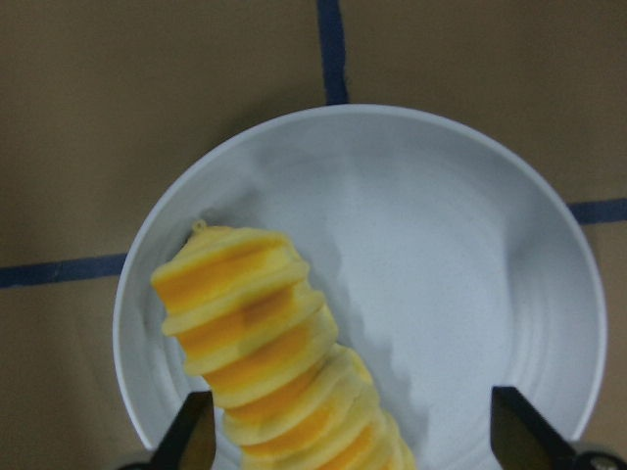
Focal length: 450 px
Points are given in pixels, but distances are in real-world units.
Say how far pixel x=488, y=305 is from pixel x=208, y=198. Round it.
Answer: Approximately 5 in.
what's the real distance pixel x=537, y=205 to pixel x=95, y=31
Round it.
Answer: Approximately 8 in.
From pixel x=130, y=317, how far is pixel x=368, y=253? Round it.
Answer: Approximately 4 in.
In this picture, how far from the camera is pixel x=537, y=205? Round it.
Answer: Approximately 7 in.
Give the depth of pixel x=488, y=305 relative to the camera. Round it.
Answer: Approximately 8 in.
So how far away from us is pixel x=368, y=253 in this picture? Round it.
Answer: Approximately 8 in.
